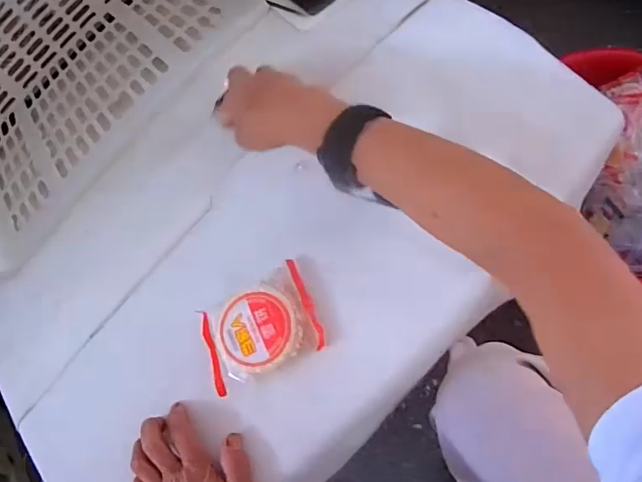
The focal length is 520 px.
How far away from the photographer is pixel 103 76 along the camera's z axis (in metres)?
0.62

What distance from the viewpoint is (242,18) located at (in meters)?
0.57

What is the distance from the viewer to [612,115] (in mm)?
410

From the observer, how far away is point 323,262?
0.45m

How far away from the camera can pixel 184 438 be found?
411 millimetres

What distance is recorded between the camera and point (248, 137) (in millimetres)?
430

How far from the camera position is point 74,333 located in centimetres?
49.5

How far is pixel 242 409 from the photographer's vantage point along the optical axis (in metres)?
0.42

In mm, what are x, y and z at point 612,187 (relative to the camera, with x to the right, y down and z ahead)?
(480, -84, 748)

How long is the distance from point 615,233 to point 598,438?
65.0cm

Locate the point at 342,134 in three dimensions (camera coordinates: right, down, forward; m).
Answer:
(0.016, -0.078, 0.371)

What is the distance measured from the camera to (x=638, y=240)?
710 millimetres

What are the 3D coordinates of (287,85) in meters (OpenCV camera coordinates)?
(-0.029, -0.131, 0.422)
